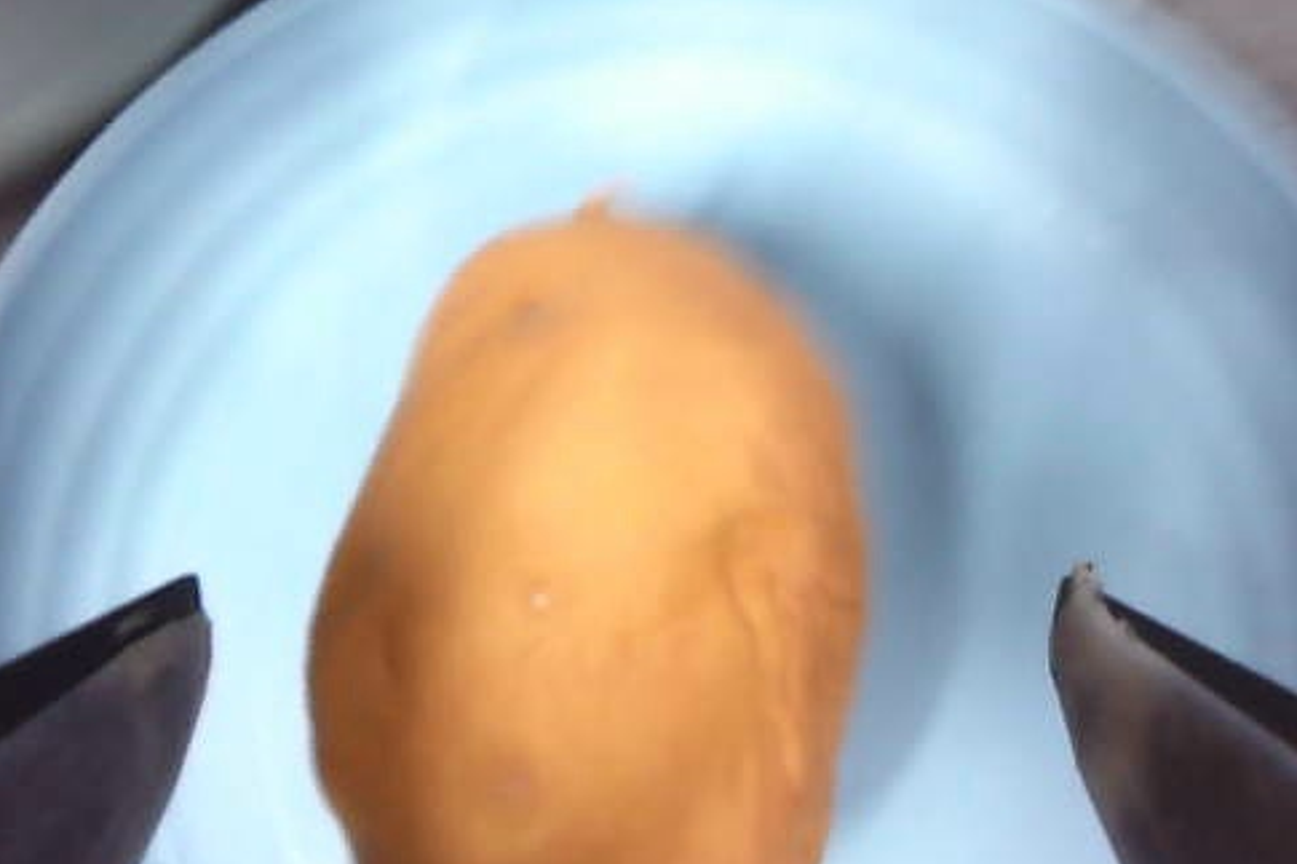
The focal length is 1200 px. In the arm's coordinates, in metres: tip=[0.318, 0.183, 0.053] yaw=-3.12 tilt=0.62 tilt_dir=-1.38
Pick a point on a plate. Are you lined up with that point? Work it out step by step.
Plate: at (1044, 218)
Going straight down, the gripper lands at: (635, 608)
Gap right in the picture ≈ 0.053 m
Gap up in the picture ≈ 0.056 m
Picture right, in the arm's axes = (cos(yaw), sin(yaw)) = (cos(-3.12), sin(-3.12)) = (-1.000, -0.022)
Picture up, in the arm's axes = (-sin(yaw), cos(yaw)) = (0.022, -1.000)
Move = gap right × picture right + gap up × picture up = 0.053 × (-1.000, -0.022) + 0.056 × (0.022, -1.000) = (-0.052, -0.057) m
New position = tip + move = (0.318, 0.183) + (-0.052, -0.057) = (0.266, 0.126) m
Length of the move = √((-0.052)² + (-0.057)²) = 0.077 m
Lined up (within 0.02 m)? 0.077 ≥ 0.02, so no
